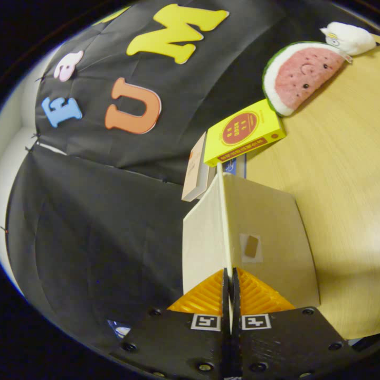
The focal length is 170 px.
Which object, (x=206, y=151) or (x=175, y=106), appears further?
(x=175, y=106)

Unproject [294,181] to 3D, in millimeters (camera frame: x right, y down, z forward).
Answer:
(224, -22, 316)

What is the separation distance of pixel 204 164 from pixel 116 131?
1.969ft

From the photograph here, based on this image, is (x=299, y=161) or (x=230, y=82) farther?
(x=230, y=82)

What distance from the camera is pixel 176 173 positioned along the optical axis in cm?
106.4

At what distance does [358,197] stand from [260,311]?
25.0 centimetres

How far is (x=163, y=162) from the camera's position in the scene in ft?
3.255

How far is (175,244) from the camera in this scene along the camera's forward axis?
39.20 inches

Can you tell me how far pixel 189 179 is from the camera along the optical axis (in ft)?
2.242

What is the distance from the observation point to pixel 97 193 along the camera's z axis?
3.141ft

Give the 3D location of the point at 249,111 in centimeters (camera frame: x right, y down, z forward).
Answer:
(16.5, -27.6, 44.1)

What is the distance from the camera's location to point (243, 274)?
12.0cm

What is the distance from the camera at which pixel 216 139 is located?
0.525m

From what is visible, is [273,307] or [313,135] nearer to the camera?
[273,307]

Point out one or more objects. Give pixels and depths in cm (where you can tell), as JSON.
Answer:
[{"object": "smooth wooden table", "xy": [357, 200], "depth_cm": 16.6}, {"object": "soft melon toy", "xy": [302, 74], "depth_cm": 23.3}, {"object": "box lid", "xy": [263, 238]}, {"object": "yellow carton", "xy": [244, 132], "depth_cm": 42.9}]

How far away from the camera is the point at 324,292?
0.161 meters

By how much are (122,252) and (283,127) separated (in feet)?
3.376

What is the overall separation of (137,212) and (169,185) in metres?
0.289
